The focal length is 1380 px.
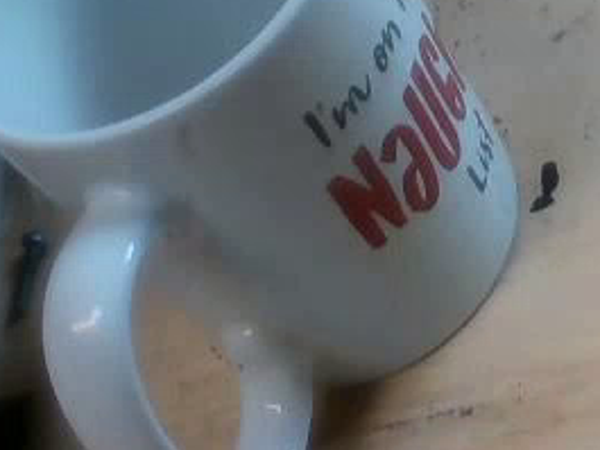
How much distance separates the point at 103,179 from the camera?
23.8cm

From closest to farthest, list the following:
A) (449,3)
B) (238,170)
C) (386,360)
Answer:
(238,170) < (386,360) < (449,3)

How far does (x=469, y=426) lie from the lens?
0.279 meters

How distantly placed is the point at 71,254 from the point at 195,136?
29 millimetres

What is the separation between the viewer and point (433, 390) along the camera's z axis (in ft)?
0.943

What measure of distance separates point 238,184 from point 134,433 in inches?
1.79

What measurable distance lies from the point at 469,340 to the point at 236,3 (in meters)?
0.086

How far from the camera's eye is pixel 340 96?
0.790 feet

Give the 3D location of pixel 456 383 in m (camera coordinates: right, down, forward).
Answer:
(0.032, 0.033, 0.286)

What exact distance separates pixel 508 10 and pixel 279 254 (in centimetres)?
11.5

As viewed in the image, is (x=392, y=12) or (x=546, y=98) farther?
(x=546, y=98)

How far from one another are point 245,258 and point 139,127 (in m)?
0.037

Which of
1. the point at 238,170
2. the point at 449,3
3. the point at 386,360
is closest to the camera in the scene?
the point at 238,170

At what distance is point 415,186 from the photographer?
0.863 ft

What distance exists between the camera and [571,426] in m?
0.268

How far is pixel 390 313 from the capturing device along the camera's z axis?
277mm

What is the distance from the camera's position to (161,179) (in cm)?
23.7

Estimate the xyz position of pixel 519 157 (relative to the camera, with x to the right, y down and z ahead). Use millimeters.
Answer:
(50, -16, 312)

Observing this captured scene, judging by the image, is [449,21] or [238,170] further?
[449,21]

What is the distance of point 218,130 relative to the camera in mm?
231

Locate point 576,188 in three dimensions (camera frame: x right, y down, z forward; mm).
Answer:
(60, -8, 299)

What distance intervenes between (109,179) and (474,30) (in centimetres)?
13.2

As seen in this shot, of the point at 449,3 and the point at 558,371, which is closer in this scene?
the point at 558,371
